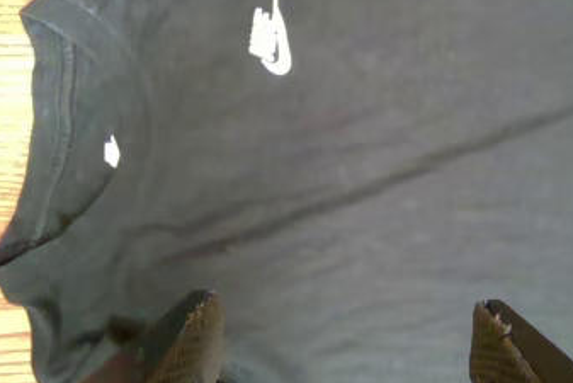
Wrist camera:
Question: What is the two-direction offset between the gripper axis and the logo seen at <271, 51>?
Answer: 4.7 cm left; 3.6 cm down

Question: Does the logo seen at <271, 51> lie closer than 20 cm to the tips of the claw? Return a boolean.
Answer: false

